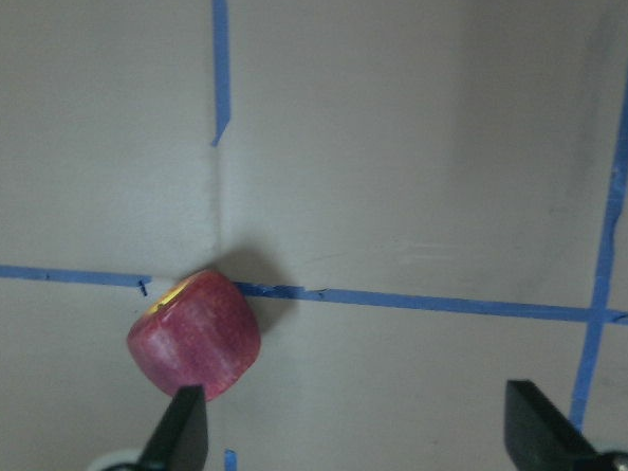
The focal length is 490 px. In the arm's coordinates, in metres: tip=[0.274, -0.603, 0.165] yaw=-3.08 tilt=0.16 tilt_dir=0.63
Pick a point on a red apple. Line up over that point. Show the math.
Red apple: pixel (198, 338)
Going straight down, the gripper lands at: (367, 255)
Gap right in the image ≈ -0.095 m
Gap up in the image ≈ -0.032 m
Image right, in the arm's axes = (cos(yaw), sin(yaw)) = (cos(-3.08), sin(-3.08)) = (-0.998, -0.062)
Image up, in the arm's axes = (-sin(yaw), cos(yaw)) = (0.062, -0.998)
Move = gap right * image right + gap up * image up = -0.095 * (-0.998, -0.062) + (-0.032) * (0.062, -0.998) = (0.093, 0.038) m
Goal = tip + move = (0.274, -0.603) + (0.093, 0.038) = (0.367, -0.565) m
Length of the move = sqrt(0.093^2 + 0.038^2) = 0.100 m
Already lined up (within 0.02 m)? 0.100 >= 0.02, so no
